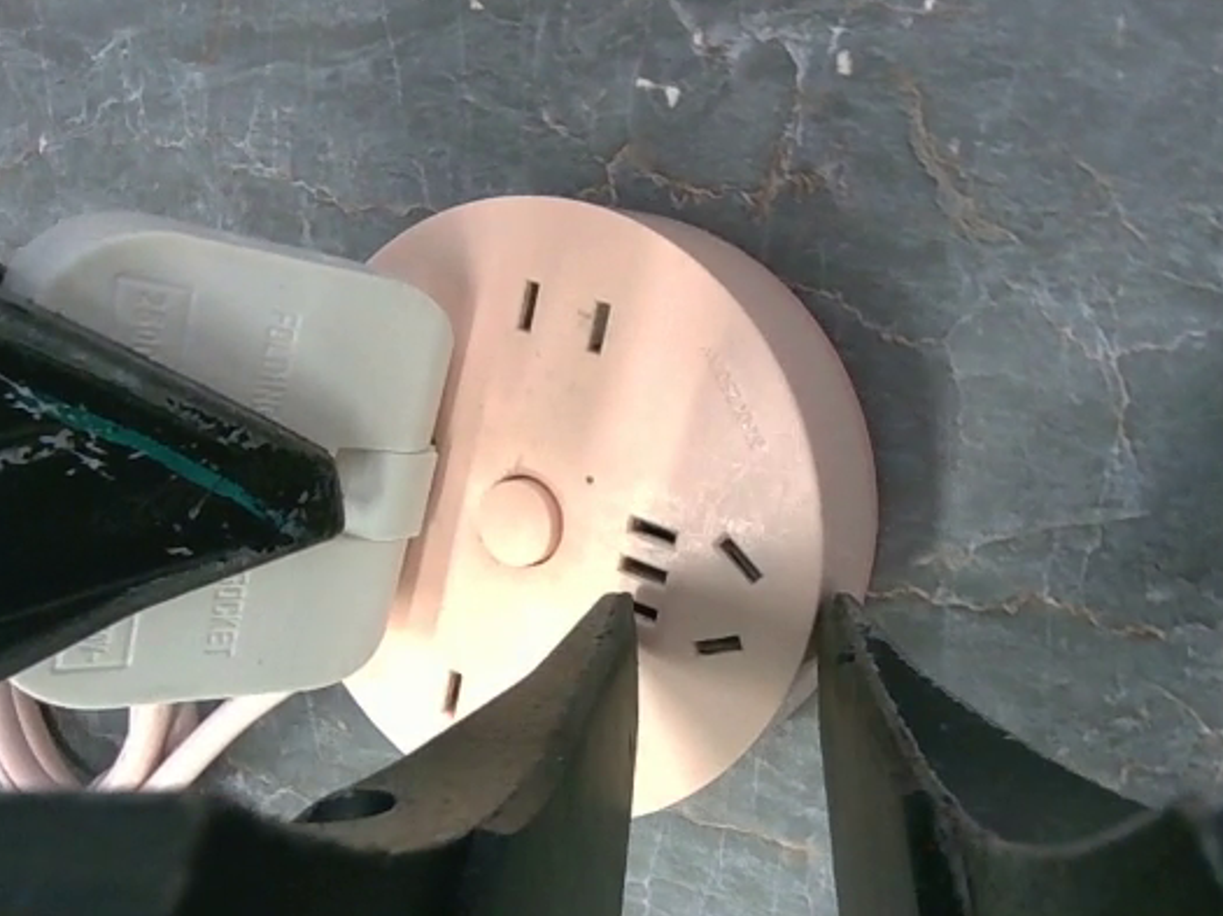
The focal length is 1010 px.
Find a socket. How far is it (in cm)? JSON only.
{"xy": [653, 437], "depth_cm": 14.7}
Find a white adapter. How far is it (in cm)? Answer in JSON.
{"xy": [315, 339], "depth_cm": 13.6}
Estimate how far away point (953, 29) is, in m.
0.155
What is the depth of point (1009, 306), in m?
0.155
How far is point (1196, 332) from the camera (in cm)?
14.5
